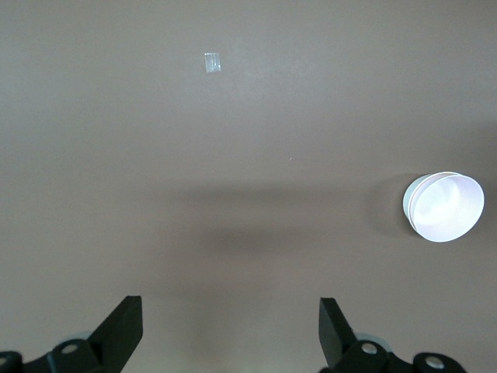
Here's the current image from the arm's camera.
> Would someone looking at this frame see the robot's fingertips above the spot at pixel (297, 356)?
Yes.
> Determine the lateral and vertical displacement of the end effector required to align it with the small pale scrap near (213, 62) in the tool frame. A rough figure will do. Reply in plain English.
5 centimeters left and 24 centimeters up.
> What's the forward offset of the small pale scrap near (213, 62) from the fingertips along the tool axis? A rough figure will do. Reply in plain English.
Around 36 centimeters forward.
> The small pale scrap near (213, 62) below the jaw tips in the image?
No.
